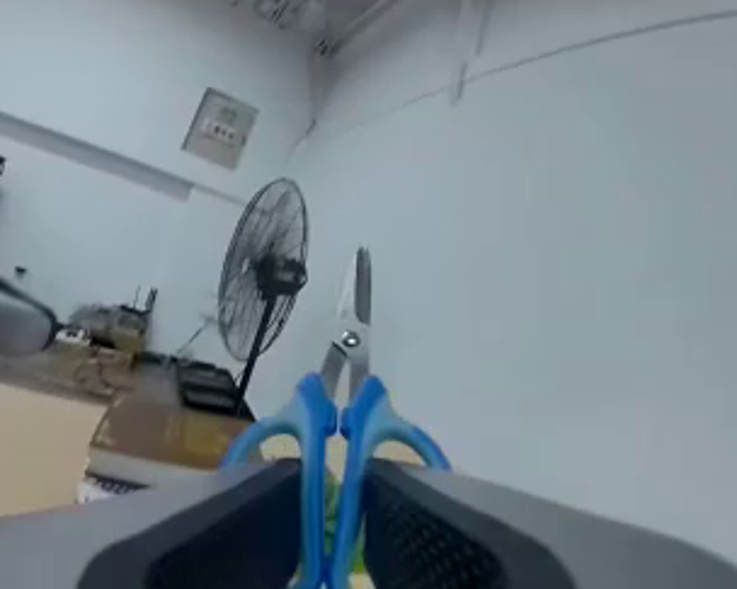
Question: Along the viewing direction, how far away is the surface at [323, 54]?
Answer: about 8.9 ft

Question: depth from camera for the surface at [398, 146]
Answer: about 5.6 ft

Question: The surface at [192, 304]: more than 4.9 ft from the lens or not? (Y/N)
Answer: Y

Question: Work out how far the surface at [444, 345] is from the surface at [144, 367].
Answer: about 7.2 ft

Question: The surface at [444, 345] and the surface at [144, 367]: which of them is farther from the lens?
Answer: the surface at [144, 367]

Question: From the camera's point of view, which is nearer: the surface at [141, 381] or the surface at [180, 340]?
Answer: the surface at [141, 381]

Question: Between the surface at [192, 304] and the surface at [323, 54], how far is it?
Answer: about 7.6 ft

